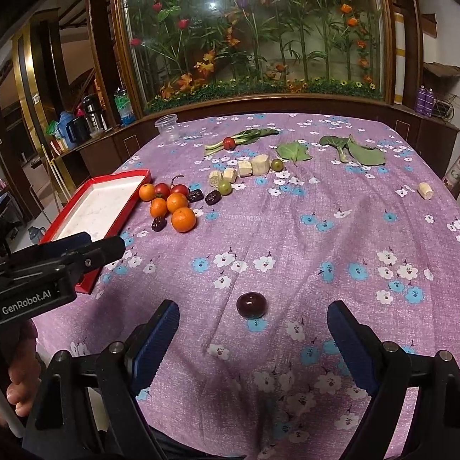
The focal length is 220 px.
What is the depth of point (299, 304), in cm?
19.5
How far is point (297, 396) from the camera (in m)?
0.142
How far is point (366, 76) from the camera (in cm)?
100.8
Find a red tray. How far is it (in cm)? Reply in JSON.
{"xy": [118, 190], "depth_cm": 42.1}
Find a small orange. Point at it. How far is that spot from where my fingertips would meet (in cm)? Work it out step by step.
Where the fingertips would meet: pixel (254, 303), depth ≈ 12.9 cm
Small orange: pixel (183, 219), depth ≈ 29.2 cm
Ahead = object depth - fingertip depth = 29.2 - 12.9 = 16.3 cm
Right of the fingertips ≈ -9.8 cm
Down from the fingertips ≈ -7.0 cm
Total distance = √(ahead² + right² + down²) = √(16.3² + (-9.8)² + (-7.0)²) = 20.3 cm
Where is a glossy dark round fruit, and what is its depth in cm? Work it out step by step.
Location: (251, 304)
Edge pixels: (236, 305), (266, 305)
Size in pixels = 266 - 236 = 30 px
Actual size ≈ 2.9 cm
Distance = focal length × actual size / size in pixels = 220 × 2.9 / 30 = 21.3 cm
